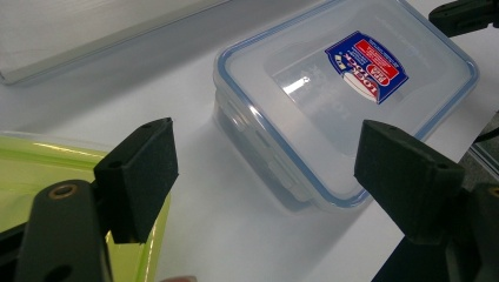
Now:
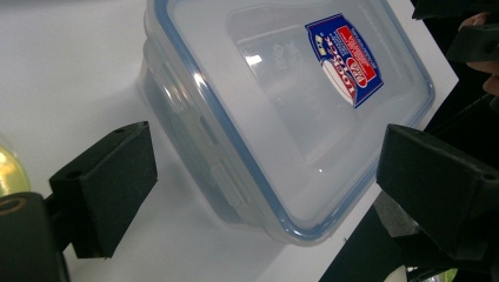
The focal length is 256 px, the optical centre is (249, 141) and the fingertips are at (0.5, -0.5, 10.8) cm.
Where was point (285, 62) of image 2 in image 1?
[311, 82]
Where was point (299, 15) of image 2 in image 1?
[319, 43]
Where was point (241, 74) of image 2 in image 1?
[279, 98]
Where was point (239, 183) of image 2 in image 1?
[288, 171]
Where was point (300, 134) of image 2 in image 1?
[330, 131]
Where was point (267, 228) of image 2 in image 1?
[318, 204]
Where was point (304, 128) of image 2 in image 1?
[333, 127]
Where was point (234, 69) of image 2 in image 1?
[274, 95]
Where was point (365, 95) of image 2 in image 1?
[389, 91]
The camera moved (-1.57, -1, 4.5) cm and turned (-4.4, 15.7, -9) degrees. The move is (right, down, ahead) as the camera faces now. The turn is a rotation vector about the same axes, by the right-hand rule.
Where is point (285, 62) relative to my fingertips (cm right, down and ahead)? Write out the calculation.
Match in image 1: (311, 82)
Lens distortion: small
Without the rotation = (311, 82) rotated by (4.4, -15.7, 9) degrees = (250, 68)
Shift in x = 250 − 285 = -35 px
Pixels from centre = 250 − 249 = 1 px
Depth = (focal length × move right − pixels from centre × move ahead) / shift = (256 × (-1.57) − 1 × 4.5) / (-35) = (-401.92 − 4.5) / (-35) = -406.42 / (-35) = 11.6 cm
Right of the camera = (x − centre x) × depth / focal length = (285 − 249) × 11.6 / 256 = 1.6 cm
Down from the camera = (y − centre y) × depth / focal length = (62 − 141) × 11.6 / 256 = -3.6 cm
From the fingertips = (right, down, depth) − fingertips = (1.6, -3.6, 11.6) − (0.5, -0.5, 10.8) = (1.1, -3.1, 0.8) cm
Between the fingers? no
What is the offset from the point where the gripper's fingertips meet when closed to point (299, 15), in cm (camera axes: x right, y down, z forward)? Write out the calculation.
Match in image 1: (319, 43)
Lens distortion: small
Without the rotation = (319, 43) rotated by (4.4, -15.7, 9) degrees = (264, 31)
Shift in x = 264 − 299 = -35 px
Pixels from centre = 264 − 249 = 15 px
Depth = (focal length × move right − pixels from centre × move ahead) / shift = (256 × (-1.57) − 15 × 4.5) / (-35) = (-401.92 − 67.5) / (-35) = -469.42 / (-35) = 13.4 cm
Right of the camera = (x − centre x) × depth / focal length = (299 − 249) × 13.4 / 256 = 2.6 cm
Down from the camera = (y − centre y) × depth / focal length = (15 − 141) × 13.4 / 256 = -6.6 cm
From the fingertips = (right, down, depth) − fingertips = (2.6, -6.6, 13.4) − (0.5, -0.5, 10.8) = (2.1, -6.1, 2.6) cm
Between the fingers? no
